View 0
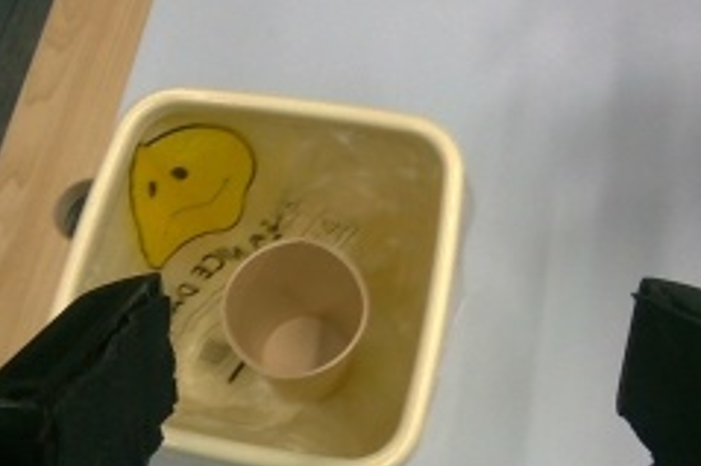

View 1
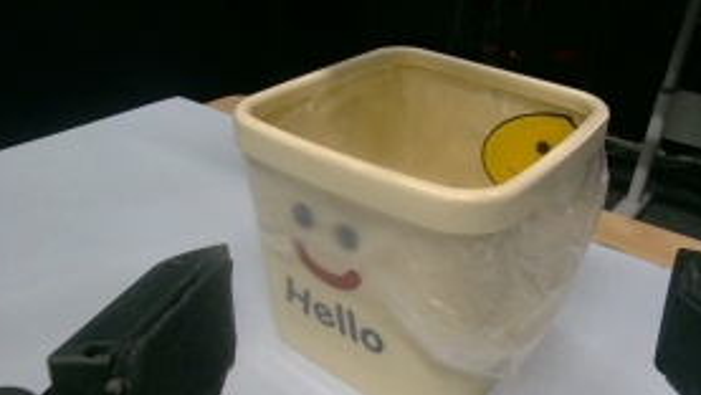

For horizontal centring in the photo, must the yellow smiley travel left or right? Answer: left
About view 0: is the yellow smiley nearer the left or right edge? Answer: left
